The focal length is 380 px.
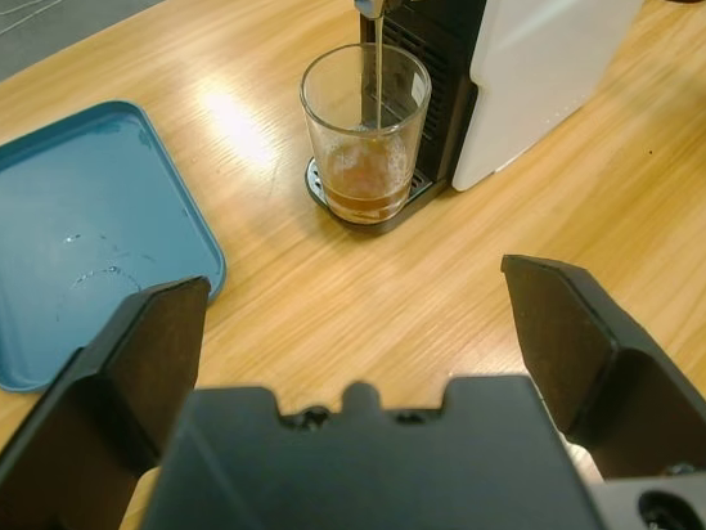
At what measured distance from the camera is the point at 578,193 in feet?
1.049

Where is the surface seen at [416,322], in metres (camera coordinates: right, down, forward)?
(0.045, 0.040, 0.267)

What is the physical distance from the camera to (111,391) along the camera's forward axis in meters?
0.071

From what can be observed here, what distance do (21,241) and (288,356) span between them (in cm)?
24.0

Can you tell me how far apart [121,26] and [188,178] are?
0.244 m

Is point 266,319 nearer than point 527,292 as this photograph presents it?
No

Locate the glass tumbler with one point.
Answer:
(365, 127)

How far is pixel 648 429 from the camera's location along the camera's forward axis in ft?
0.222

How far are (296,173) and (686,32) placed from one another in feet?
1.485

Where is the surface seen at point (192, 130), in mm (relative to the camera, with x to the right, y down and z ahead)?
(-147, -122, 363)

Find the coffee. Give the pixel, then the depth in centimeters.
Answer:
(365,192), 25.3 centimeters

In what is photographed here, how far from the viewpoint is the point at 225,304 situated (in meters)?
0.277

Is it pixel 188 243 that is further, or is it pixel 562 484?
pixel 188 243

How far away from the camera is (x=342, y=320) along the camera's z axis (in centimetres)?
26.8

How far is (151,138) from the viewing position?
35.3 centimetres

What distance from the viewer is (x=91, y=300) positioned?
0.914ft

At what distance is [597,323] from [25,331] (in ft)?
1.130

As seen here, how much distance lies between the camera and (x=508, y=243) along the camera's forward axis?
29.8 centimetres

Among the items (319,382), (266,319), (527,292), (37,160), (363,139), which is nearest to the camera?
(527,292)
